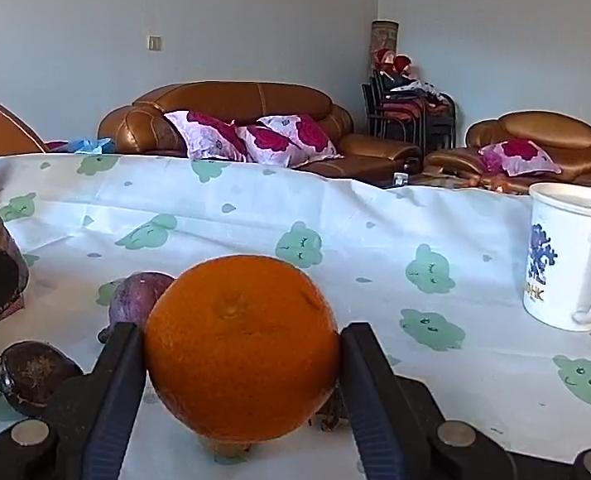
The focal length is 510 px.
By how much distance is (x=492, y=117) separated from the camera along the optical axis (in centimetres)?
409.4

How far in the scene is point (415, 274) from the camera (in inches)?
17.37

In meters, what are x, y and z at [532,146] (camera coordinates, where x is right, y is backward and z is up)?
(1.686, -3.271, 0.621)

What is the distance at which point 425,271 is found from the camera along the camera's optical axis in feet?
1.459

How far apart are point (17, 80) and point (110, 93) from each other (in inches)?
23.24

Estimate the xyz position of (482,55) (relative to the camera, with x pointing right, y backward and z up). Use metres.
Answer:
(1.669, -4.033, 1.574)

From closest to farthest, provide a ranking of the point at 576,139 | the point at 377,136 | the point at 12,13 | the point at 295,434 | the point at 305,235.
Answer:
the point at 295,434, the point at 305,235, the point at 12,13, the point at 576,139, the point at 377,136

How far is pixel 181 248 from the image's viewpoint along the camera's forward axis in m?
0.453

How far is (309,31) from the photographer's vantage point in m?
3.914

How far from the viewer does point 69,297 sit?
13.38 inches

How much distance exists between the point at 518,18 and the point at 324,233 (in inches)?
165.80

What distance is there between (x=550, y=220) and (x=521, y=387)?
133 mm

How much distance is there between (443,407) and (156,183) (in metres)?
0.384

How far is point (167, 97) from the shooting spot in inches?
110.77

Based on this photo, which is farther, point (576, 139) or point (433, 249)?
point (576, 139)

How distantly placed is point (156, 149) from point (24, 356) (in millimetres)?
2477

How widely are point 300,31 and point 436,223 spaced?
3.759m

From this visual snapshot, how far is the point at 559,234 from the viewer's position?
334 mm

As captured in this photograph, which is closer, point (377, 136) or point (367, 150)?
point (367, 150)

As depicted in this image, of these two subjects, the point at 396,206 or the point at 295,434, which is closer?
the point at 295,434

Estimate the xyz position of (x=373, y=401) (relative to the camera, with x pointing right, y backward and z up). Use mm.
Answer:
(15, -93, -31)

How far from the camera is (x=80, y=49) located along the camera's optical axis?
253.6cm

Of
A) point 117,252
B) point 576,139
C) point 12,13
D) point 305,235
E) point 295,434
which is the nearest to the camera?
point 295,434
